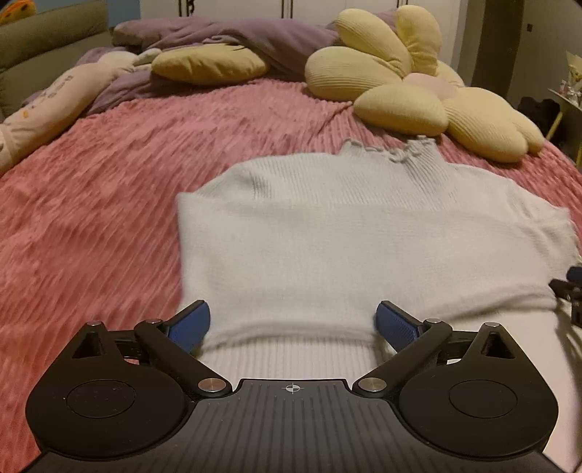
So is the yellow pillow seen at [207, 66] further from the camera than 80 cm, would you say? no
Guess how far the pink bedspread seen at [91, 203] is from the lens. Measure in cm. roughly 24.0 cm
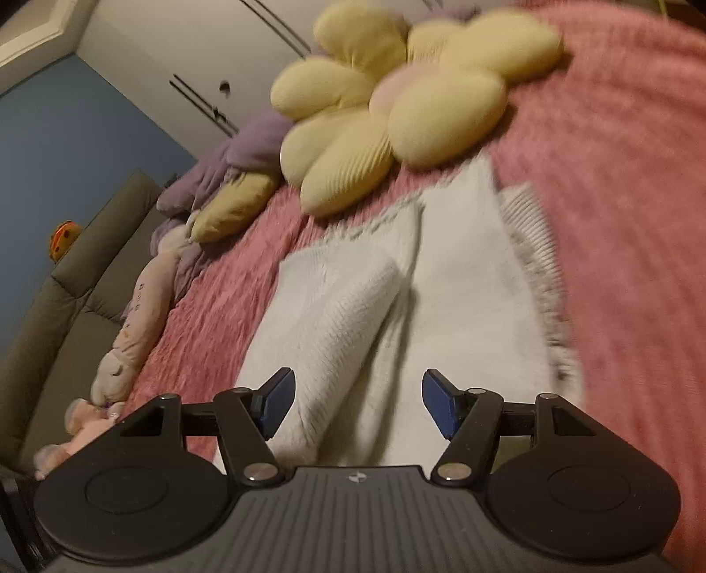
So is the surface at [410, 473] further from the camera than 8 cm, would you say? no
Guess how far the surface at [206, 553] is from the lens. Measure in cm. roughly 3.4 cm
